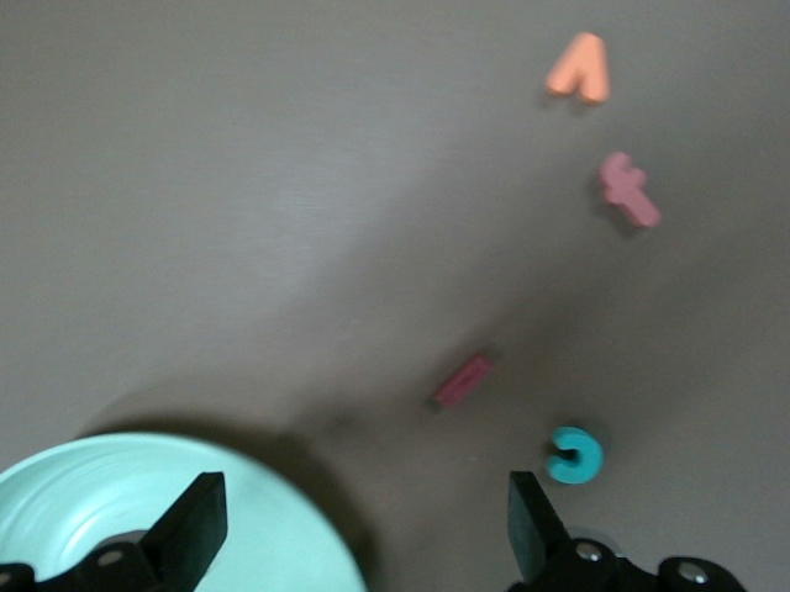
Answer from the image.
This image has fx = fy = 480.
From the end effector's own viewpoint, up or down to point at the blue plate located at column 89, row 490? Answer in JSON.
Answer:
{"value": "down"}
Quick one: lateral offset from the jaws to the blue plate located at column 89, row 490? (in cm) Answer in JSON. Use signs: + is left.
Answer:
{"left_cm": 13.3}
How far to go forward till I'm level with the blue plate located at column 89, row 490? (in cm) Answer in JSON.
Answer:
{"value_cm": 5.2}
